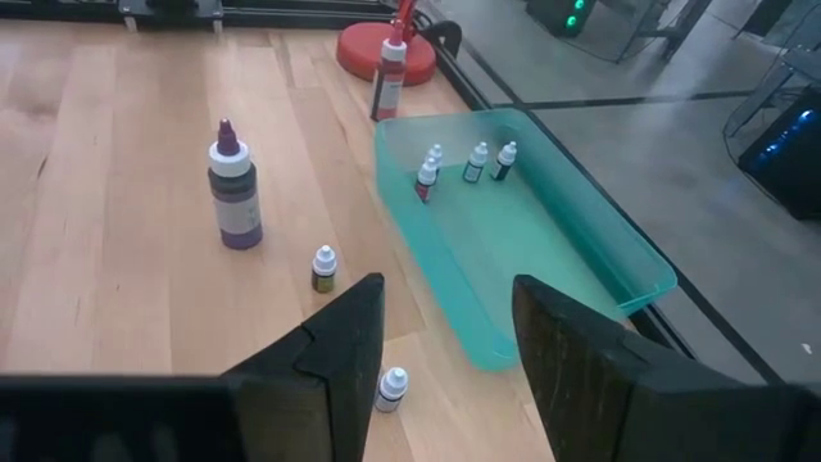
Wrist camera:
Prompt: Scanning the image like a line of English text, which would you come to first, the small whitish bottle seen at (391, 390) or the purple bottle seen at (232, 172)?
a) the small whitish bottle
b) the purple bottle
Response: b

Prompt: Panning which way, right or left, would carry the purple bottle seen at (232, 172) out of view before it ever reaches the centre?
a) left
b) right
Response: b

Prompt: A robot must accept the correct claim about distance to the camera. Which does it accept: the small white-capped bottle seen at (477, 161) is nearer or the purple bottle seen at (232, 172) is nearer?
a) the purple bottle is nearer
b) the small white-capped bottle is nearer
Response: a

